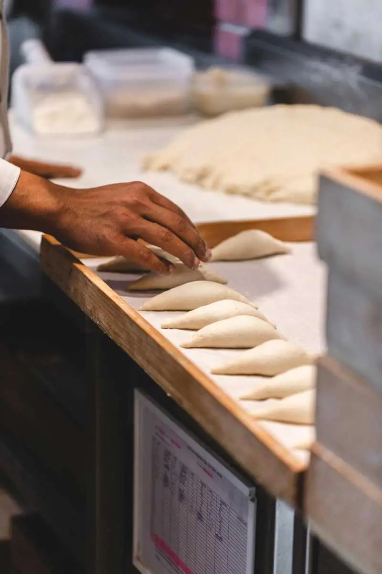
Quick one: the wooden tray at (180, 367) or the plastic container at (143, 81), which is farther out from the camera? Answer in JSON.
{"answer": "plastic container"}
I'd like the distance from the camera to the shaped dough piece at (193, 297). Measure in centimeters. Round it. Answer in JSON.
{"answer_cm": 156}
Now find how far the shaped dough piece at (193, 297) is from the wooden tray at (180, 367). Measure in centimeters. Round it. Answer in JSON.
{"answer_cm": 19}
